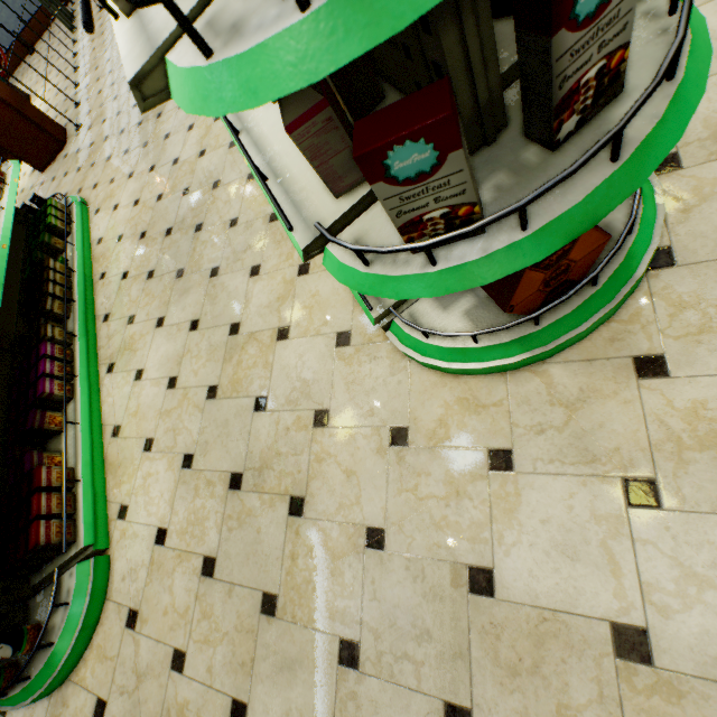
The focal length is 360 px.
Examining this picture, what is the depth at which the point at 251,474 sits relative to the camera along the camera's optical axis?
196 cm

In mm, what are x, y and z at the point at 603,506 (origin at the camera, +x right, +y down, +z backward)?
(832, 504, -1218)

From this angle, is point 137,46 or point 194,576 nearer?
point 137,46

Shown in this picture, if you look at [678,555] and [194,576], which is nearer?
[678,555]

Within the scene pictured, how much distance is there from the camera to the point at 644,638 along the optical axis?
3.52 ft

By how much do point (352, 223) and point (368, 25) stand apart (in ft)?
2.33

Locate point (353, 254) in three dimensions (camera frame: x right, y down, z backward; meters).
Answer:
(-0.02, -0.32, -1.12)

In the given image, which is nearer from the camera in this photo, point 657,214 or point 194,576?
point 657,214

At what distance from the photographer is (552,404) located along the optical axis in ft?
4.55

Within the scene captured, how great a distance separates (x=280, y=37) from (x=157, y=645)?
258 centimetres

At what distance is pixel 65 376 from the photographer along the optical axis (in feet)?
9.24

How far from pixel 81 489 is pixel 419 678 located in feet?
7.75

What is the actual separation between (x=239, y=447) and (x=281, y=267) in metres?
1.19

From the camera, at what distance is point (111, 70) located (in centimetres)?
616

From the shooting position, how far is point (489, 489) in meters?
1.40

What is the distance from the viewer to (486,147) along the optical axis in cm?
101

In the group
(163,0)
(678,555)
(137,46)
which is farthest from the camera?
(678,555)

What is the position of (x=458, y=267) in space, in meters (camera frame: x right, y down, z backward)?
(0.26, -0.24, -0.93)

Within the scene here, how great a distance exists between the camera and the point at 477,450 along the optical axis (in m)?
1.46

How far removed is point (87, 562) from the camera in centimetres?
218

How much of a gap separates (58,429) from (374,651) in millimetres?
2732

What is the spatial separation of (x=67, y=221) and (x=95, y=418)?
2785mm

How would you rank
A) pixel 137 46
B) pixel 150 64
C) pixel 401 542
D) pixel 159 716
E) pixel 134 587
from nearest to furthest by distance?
pixel 150 64 < pixel 137 46 < pixel 401 542 < pixel 159 716 < pixel 134 587
